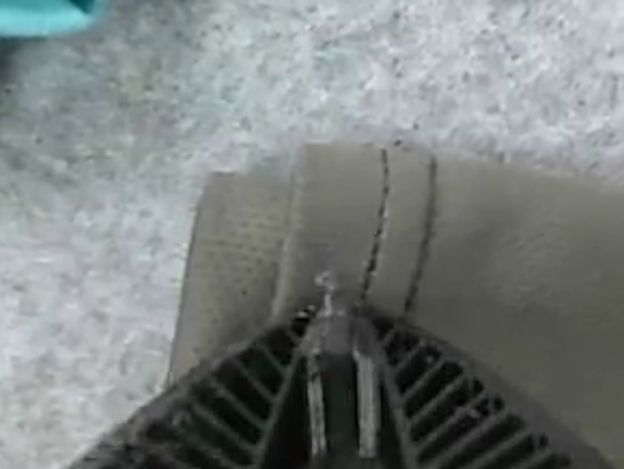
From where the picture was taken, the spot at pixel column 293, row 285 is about 124 millimetres away.
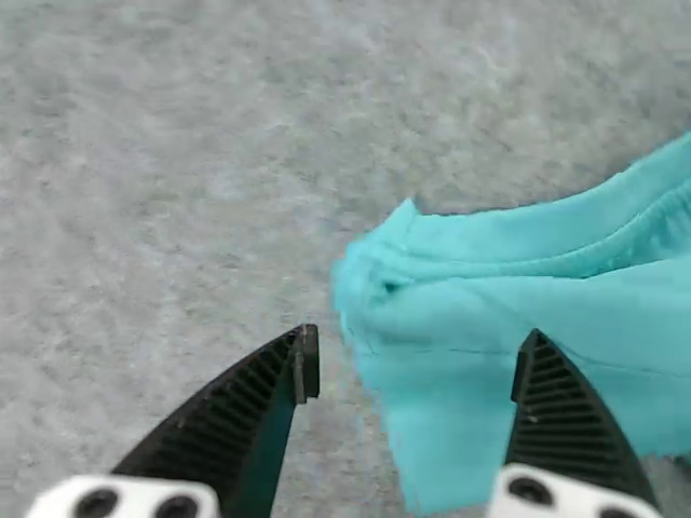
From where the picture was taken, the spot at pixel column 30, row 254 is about 171 millimetres away.
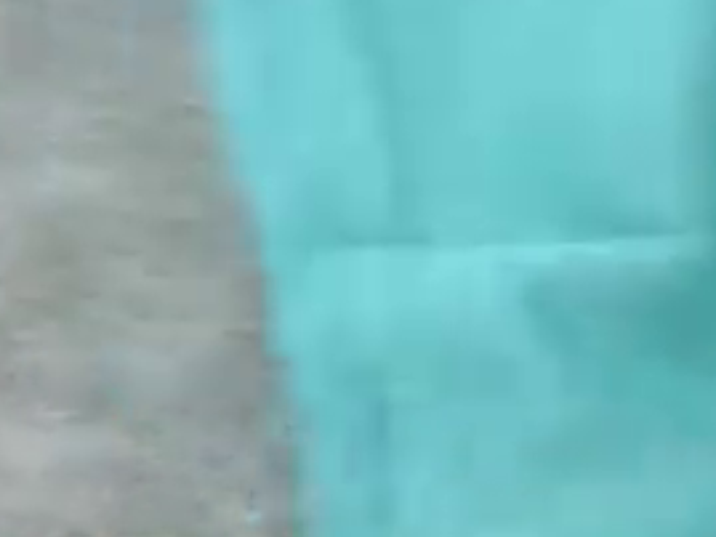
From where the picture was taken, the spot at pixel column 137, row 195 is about 152 millimetres away.
